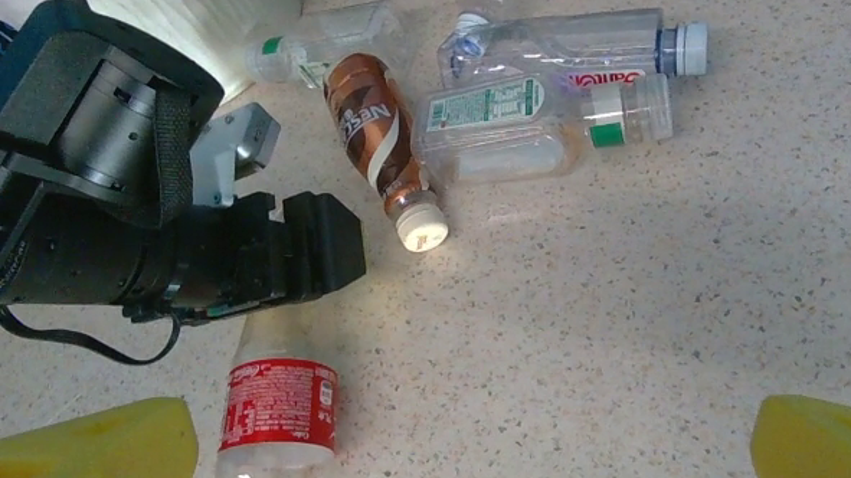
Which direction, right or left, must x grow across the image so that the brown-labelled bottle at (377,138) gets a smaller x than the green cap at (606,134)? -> right
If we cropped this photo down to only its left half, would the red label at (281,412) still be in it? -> yes
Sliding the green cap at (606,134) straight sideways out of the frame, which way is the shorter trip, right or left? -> right
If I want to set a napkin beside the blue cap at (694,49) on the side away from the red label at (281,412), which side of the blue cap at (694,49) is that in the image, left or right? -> right
